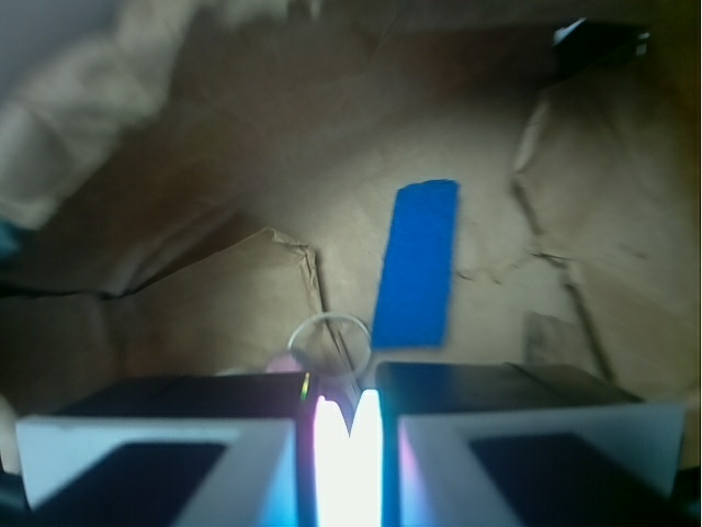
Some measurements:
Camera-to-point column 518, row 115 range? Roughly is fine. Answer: 16 cm
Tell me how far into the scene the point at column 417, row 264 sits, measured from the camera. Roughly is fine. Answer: 16 cm
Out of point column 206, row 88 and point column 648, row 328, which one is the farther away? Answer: point column 648, row 328
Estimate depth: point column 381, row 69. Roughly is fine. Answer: 14 cm
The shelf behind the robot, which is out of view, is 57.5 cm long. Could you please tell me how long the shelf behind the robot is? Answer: The shelf behind the robot is 57.5 cm long.
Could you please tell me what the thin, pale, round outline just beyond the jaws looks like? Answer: It looks like a thin ring or the rim of something clear.
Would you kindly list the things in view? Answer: Gripper jaws, blue strip, pale ring shape, creased brown paper or cardboard, dark object, pale crumpled material
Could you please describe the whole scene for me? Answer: A gripper with two dark and pale jaws reaches toward a surface of creased brown paper or cardboard. A flat blue strip and a thin, pale ring-shaped outline are in front of it, and a bright light glows between the jaws. The edges of the view are dim and somewhat blurry.
